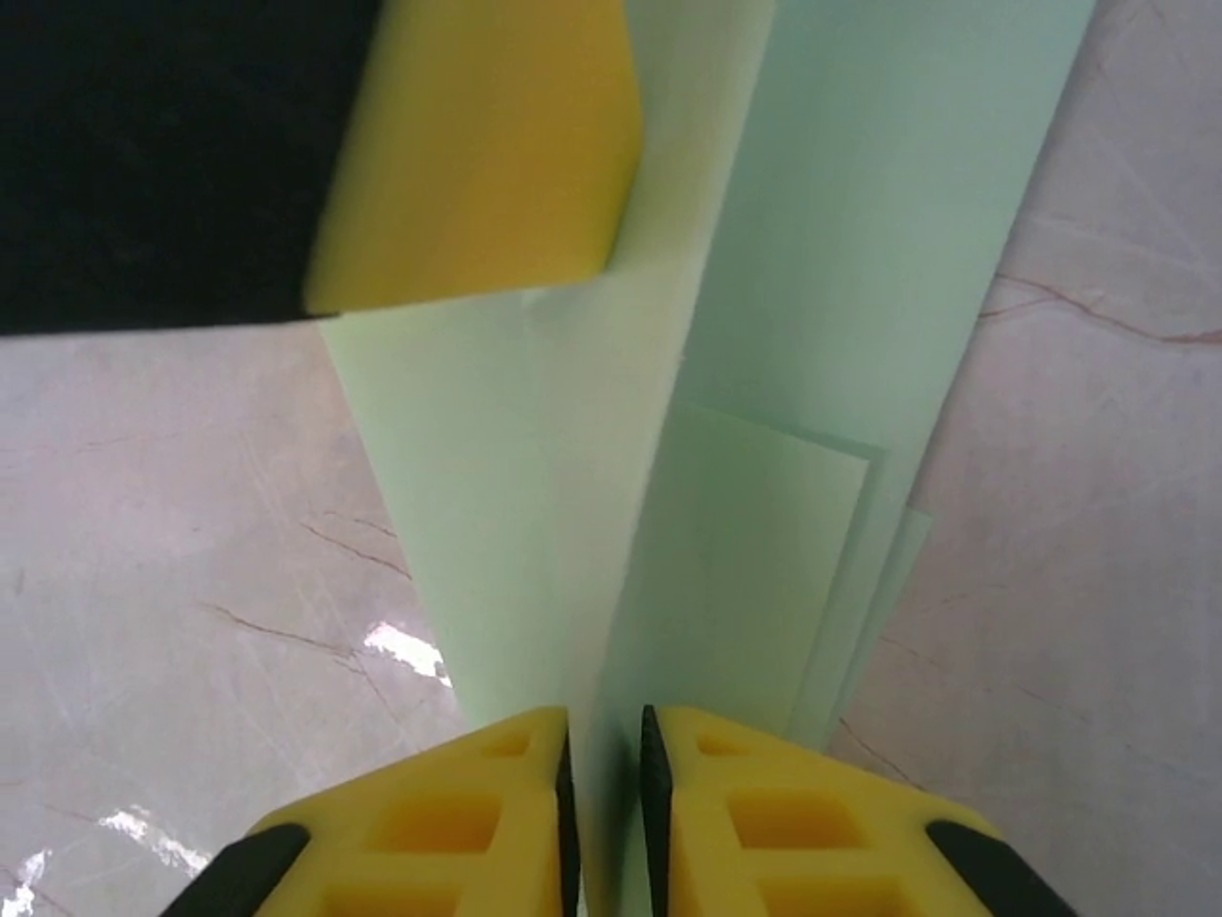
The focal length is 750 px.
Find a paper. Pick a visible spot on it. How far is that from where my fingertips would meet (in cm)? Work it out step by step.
Where the fingertips would meet: at (613, 744), depth ≈ 9.3 cm
Paper: at (898, 123), depth ≈ 8.4 cm
Forward = object depth − fingertip depth = 8.4 − 9.3 = -0.9 cm
Right of the fingertips ≈ 3.2 cm
Down from the fingertips ≈ -7.3 cm
Straight-line distance = √(forward² + right² + down²) = √((-0.9)² + 3.2² + (-7.3)²) = 8.0 cm
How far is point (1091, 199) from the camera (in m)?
0.080
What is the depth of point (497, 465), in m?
0.101
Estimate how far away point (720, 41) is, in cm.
9.1
